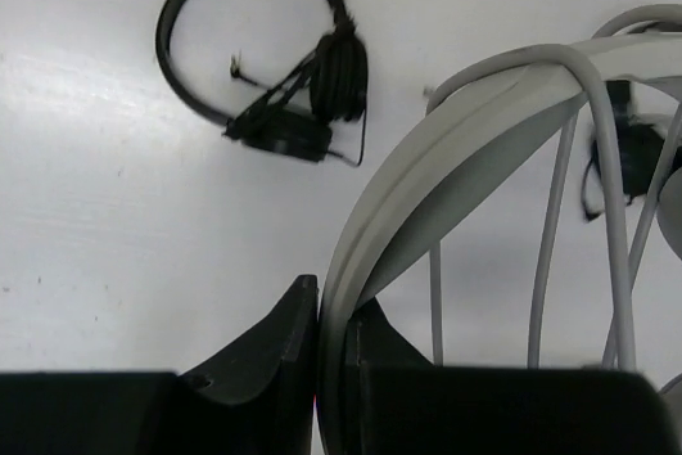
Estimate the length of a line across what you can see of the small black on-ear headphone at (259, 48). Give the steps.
True size ≈ 15.6 cm
Edges: (155, 41), (366, 56)
Size in the image = √((366 − 155)² + (56 − 41)²) = 212 px
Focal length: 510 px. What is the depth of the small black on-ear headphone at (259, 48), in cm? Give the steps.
Depth = focal length × true size / size in the image = 510 × 15.6 / 212 = 37.5 cm
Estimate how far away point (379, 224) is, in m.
0.115
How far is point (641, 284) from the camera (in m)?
0.554
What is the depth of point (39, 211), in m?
0.399
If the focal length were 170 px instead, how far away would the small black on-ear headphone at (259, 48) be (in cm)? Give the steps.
Depth = focal length × true size / size in the image = 170 × 15.6 / 212 = 12.5 cm
